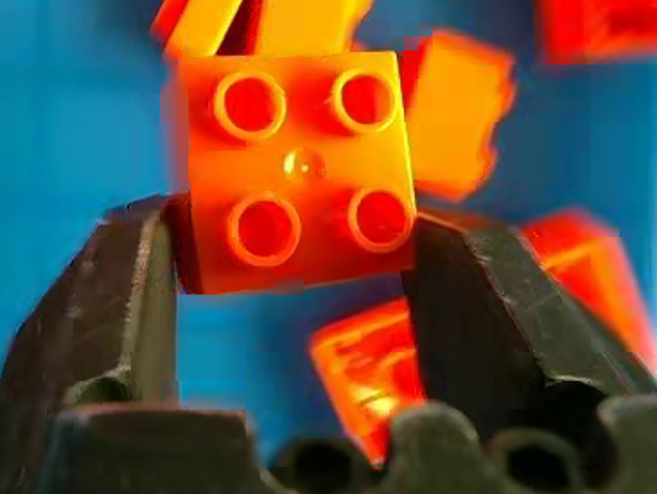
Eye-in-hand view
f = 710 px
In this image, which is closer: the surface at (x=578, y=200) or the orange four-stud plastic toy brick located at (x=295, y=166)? the orange four-stud plastic toy brick located at (x=295, y=166)
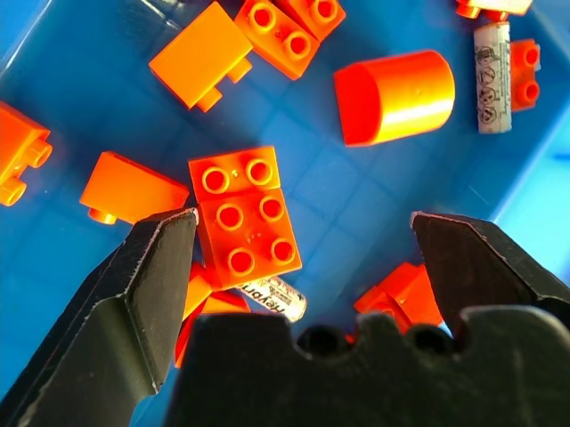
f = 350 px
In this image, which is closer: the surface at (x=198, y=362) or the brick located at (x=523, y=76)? the surface at (x=198, y=362)
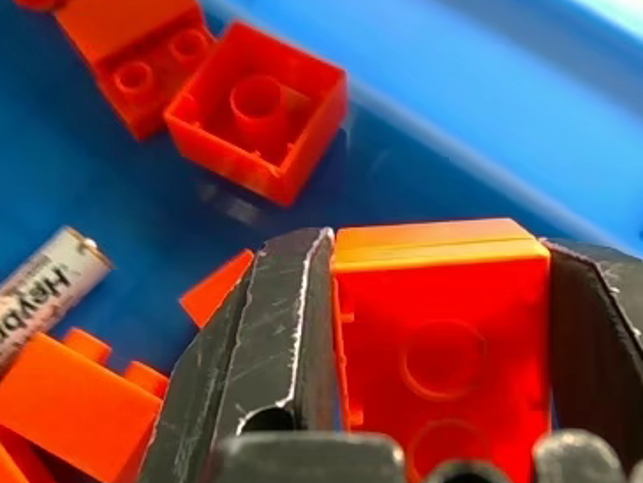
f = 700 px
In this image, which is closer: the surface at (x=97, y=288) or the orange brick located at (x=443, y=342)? the orange brick located at (x=443, y=342)
